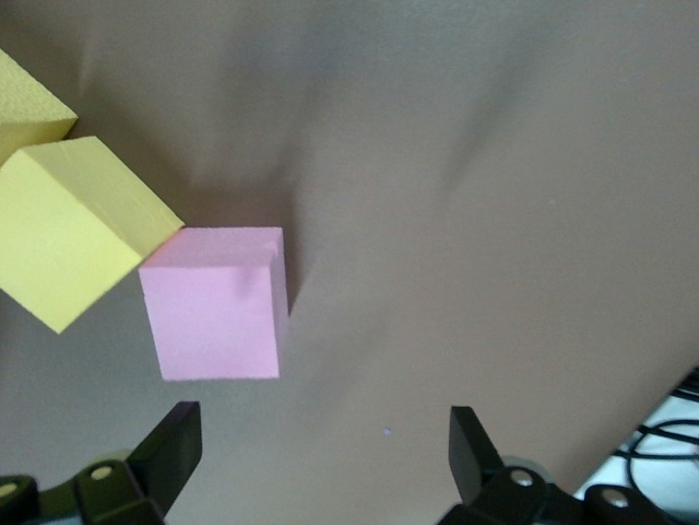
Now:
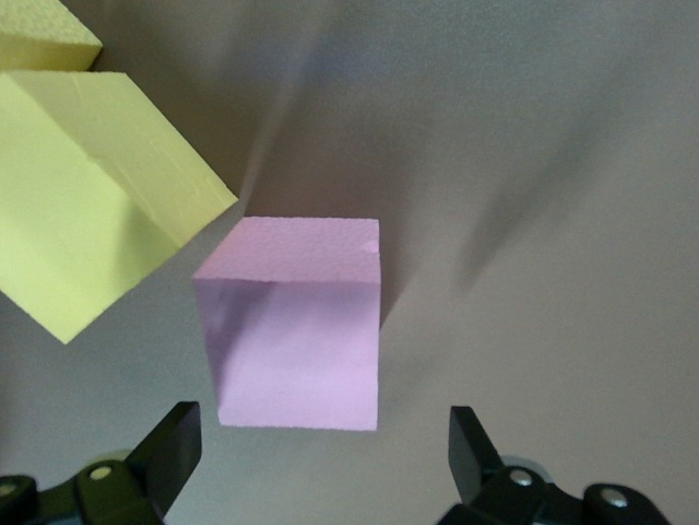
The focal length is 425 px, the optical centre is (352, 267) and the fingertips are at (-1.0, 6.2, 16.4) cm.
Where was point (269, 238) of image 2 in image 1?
[197, 242]
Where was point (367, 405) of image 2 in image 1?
[270, 357]
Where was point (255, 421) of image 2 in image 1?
[188, 375]
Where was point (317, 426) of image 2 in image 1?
[234, 375]
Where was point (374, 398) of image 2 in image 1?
[274, 352]
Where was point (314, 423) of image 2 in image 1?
[232, 374]
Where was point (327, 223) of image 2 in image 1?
[242, 231]
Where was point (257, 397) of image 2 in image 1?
[189, 356]
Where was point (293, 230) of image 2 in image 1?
[216, 236]
